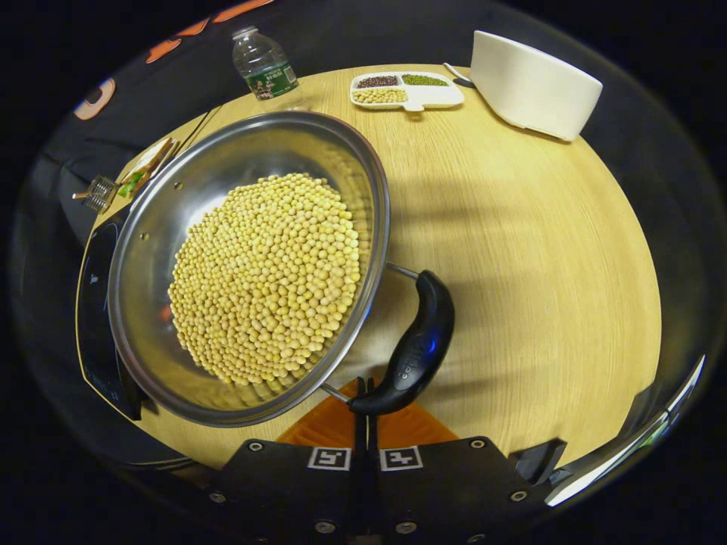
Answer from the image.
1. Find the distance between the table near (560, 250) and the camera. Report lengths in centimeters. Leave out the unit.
16
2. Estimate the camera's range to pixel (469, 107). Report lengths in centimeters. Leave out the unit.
24
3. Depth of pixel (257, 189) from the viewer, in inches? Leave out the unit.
8
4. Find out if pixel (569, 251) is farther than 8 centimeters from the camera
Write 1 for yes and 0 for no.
1
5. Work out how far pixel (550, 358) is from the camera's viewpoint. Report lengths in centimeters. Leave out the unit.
14
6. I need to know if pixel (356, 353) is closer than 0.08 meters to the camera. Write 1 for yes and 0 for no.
0
